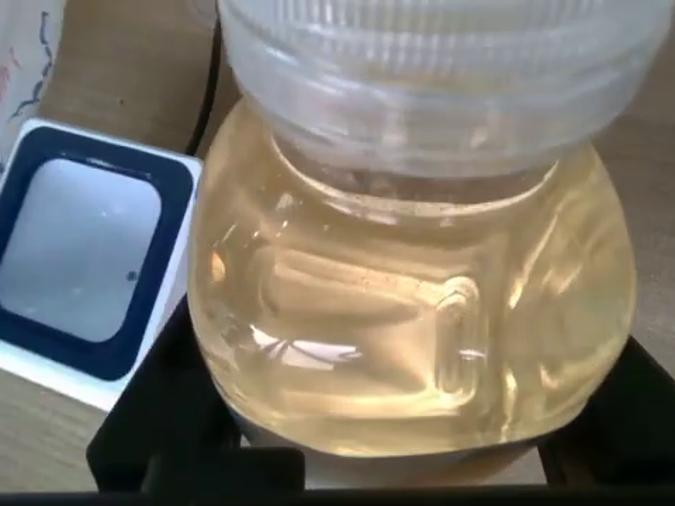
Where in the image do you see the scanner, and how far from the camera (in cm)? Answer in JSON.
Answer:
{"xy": [73, 274], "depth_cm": 18.5}

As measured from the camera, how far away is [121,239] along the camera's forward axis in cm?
18.5

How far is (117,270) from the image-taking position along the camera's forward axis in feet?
0.599

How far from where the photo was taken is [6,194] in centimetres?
19.1

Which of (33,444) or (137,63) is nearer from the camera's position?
(33,444)

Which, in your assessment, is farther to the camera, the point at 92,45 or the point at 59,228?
the point at 92,45

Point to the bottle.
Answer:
(409, 295)

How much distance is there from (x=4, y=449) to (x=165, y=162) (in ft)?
0.557

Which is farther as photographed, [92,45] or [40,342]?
[92,45]

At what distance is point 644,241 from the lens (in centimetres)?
22.2

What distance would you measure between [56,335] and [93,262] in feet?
0.104

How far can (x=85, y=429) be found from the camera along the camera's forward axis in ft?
0.734

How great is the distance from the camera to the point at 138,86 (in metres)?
0.289

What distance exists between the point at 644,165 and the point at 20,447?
1.134 feet

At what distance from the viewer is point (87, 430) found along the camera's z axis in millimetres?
223

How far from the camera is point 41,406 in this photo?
0.230 m

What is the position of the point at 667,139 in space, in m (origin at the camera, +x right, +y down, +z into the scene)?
(0.171, -0.059, 0.237)

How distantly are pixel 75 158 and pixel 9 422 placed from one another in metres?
0.142

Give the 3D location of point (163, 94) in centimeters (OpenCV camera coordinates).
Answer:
(-10.9, -10.0, 28.5)
